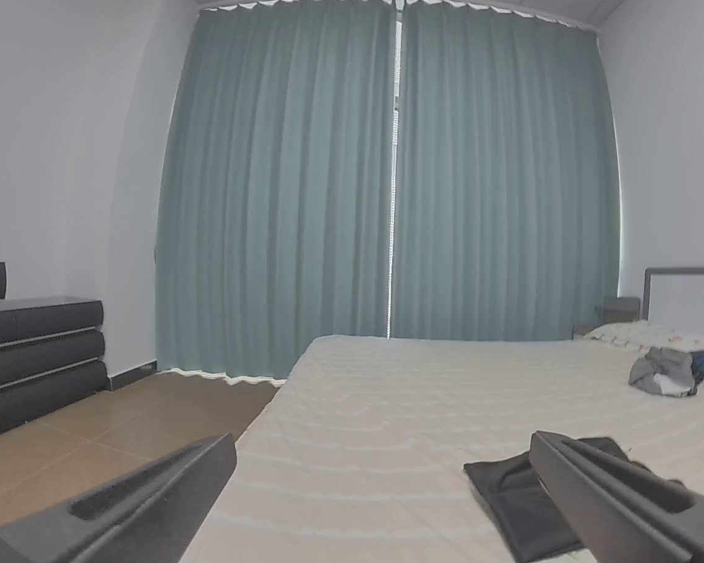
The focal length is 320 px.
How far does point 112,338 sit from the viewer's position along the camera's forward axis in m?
1.714

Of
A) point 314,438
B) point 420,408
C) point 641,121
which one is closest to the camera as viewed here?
point 314,438

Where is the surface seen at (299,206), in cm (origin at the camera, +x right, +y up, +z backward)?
(-33.8, 48.0, -203.0)

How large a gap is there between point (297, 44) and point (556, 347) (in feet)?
8.592

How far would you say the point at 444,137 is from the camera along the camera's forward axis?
1.953 metres

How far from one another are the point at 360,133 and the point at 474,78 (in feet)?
3.052

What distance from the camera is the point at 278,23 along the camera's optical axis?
6.678 ft

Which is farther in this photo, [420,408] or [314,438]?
[420,408]

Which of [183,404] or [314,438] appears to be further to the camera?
[183,404]

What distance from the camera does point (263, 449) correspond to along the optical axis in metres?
0.515

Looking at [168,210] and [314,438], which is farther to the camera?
[168,210]

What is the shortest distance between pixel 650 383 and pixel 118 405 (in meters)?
2.368

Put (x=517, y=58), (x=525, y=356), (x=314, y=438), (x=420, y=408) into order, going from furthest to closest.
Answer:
(x=517, y=58) > (x=525, y=356) > (x=420, y=408) > (x=314, y=438)

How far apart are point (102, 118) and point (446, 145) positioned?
227.0cm

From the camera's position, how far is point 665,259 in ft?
4.592

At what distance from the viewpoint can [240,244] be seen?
2.070 m

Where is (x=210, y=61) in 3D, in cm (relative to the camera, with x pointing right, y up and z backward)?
(-111.9, 168.6, -208.6)

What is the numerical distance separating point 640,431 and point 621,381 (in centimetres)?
43.4

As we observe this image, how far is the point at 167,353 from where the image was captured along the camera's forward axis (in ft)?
6.977

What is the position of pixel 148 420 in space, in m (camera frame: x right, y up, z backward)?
(-1.017, -0.678, -1.369)

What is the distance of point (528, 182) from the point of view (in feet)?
6.259

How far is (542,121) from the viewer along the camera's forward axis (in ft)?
6.191

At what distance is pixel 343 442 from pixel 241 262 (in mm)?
1717
